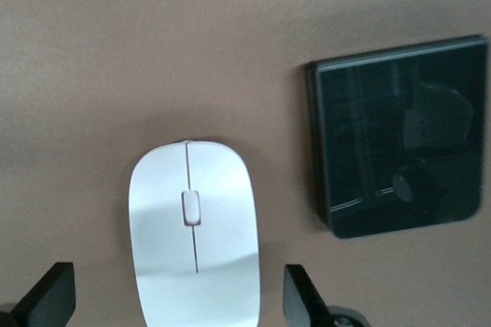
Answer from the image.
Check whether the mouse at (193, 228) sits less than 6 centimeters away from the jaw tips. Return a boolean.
true
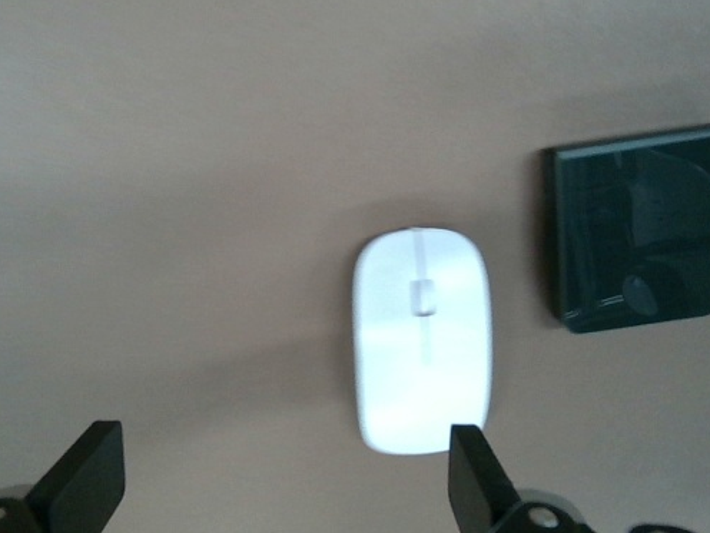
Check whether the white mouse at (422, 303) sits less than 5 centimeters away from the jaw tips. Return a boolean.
false
